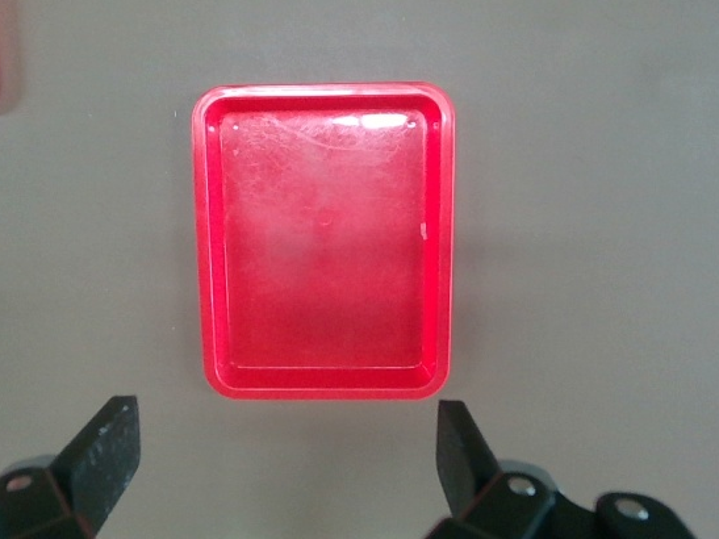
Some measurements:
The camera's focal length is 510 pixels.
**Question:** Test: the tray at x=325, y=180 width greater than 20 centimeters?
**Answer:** Yes.

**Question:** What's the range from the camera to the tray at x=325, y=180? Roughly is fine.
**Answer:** 0.54 meters.

